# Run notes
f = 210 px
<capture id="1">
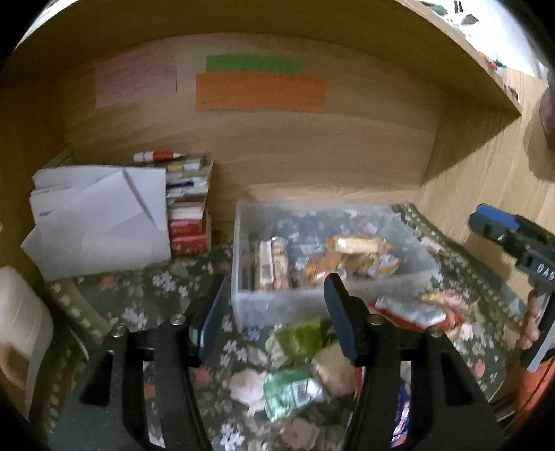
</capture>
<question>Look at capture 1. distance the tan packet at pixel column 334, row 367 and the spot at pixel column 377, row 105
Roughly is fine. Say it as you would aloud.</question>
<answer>forty-one centimetres</answer>
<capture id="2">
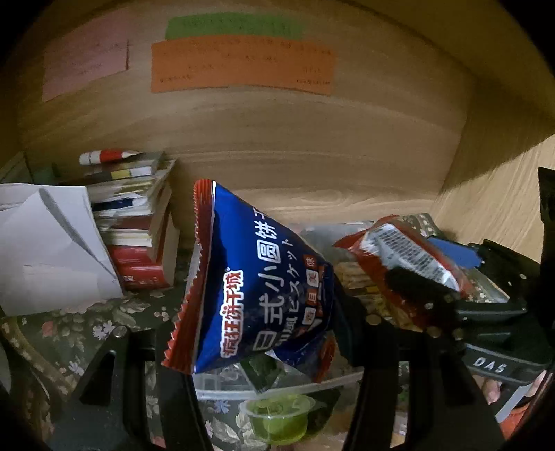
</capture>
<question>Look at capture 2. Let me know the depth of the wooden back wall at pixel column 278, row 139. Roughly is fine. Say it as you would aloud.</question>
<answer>twenty-four centimetres</answer>
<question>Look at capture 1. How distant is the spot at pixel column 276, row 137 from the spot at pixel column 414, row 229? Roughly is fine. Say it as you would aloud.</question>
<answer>thirty-five centimetres</answer>
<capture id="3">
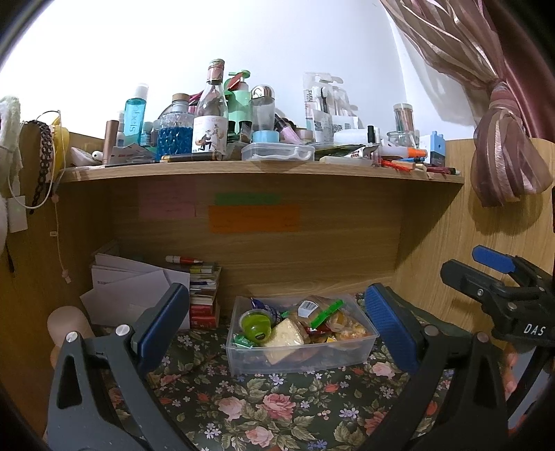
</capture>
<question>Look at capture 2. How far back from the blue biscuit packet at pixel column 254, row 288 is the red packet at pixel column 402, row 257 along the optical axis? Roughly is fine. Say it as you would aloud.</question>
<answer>five centimetres</answer>
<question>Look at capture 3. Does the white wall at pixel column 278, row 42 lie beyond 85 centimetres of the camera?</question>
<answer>no</answer>
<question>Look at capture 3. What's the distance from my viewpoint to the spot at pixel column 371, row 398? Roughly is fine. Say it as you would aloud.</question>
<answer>twenty-three centimetres</answer>
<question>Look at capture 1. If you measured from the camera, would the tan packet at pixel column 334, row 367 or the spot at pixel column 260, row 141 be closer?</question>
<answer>the tan packet at pixel column 334, row 367</answer>
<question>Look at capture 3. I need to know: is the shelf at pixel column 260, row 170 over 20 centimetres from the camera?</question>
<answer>yes</answer>
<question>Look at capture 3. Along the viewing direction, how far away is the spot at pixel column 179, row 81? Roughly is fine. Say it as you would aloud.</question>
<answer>thirty-nine centimetres</answer>
